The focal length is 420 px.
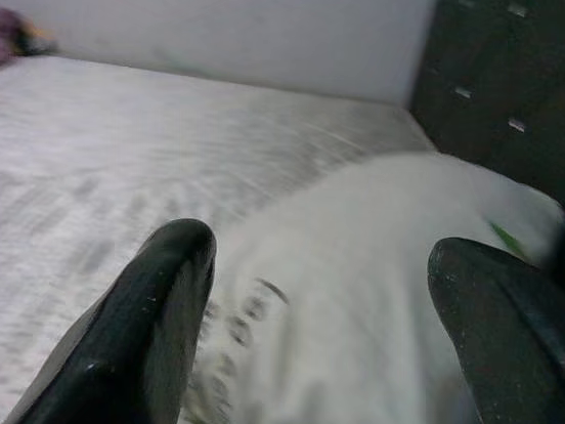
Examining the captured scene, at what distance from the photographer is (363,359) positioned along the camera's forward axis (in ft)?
0.950

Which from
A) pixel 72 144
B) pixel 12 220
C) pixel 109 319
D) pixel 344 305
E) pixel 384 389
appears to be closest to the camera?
pixel 109 319

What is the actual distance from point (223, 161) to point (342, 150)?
299 mm

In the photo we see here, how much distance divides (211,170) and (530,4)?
25.73 inches

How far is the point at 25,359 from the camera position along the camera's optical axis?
0.417 m

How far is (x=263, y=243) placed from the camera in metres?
0.383

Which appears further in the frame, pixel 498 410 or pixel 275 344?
pixel 275 344

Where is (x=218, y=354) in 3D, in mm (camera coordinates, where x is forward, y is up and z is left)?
(320, -110, 49)

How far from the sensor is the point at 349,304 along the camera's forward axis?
0.321 metres

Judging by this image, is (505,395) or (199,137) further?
(199,137)

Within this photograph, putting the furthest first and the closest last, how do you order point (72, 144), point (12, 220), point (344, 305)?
point (72, 144) → point (12, 220) → point (344, 305)

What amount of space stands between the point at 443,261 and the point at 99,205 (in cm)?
66.0

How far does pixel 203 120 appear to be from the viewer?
1.056 metres

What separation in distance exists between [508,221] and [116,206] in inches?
21.99

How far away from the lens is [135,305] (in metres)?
0.066

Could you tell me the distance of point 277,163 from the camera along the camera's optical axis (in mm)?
891

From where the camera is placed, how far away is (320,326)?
309mm

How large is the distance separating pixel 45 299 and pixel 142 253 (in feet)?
1.578

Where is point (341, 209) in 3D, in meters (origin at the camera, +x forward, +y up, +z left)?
(0.435, 0.003, -0.061)

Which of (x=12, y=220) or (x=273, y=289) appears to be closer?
(x=273, y=289)

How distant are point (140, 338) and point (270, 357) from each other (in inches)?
10.14

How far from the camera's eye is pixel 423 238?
1.264 ft

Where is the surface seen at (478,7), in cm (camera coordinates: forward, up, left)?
(92.8, 45.7, -43.8)
